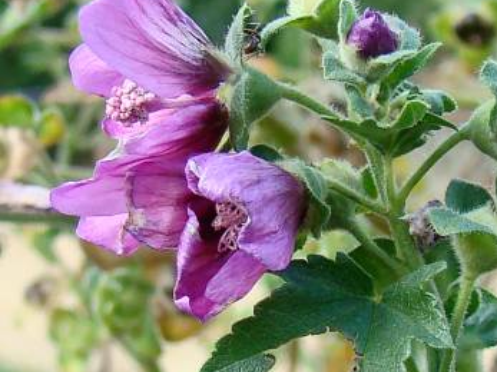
[INFO] the open flower at pixel (139, 42) distance from viewpoint (cm): 40.8
